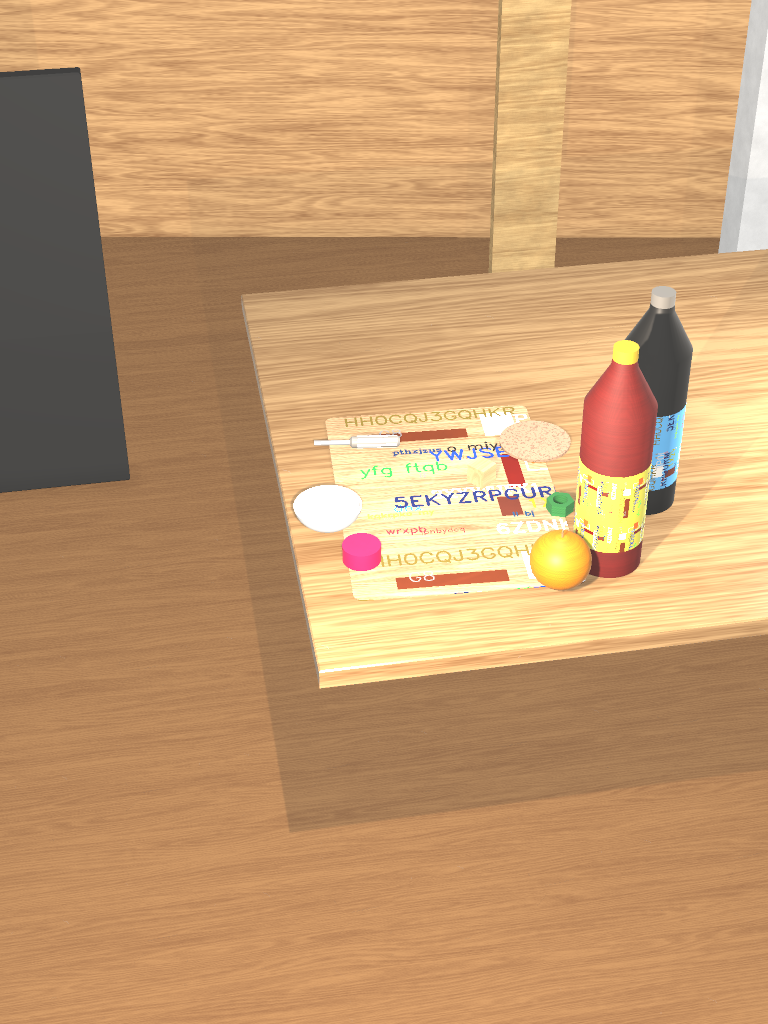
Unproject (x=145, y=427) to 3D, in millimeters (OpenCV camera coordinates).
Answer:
(-595, -211, 3940)

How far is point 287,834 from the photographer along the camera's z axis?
2.854 metres

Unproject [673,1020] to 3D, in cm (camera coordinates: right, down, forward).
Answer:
(46.4, 81.4, 253.1)

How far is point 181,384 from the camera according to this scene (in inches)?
161.56

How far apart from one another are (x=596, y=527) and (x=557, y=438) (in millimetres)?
316

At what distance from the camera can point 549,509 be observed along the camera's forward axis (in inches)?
82.85

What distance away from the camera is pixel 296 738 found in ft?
10.013

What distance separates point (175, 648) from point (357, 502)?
4.184 ft

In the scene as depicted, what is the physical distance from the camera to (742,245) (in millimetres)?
3889

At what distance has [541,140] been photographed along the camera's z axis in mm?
4294

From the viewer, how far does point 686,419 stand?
2293 millimetres

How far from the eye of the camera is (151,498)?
3695mm

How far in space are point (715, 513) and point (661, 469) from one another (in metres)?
0.107

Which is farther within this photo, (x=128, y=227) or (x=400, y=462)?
(x=128, y=227)

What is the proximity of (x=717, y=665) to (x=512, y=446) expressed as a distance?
117.5 cm

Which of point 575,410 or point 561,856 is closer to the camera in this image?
point 575,410

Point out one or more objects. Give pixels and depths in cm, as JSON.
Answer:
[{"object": "screwdriver", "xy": [365, 441], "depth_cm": 222.4}, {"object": "bowl", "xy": [327, 508], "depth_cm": 211.1}]

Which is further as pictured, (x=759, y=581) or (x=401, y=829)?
(x=401, y=829)
